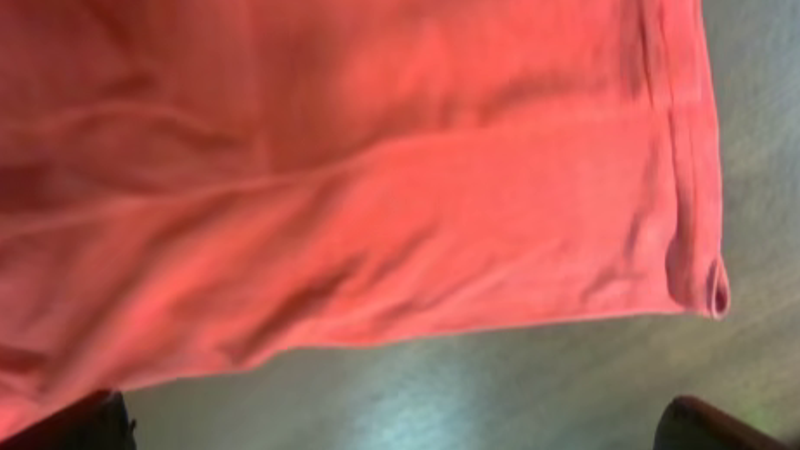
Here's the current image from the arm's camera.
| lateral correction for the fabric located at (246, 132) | left |
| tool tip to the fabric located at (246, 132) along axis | 6.7 in |
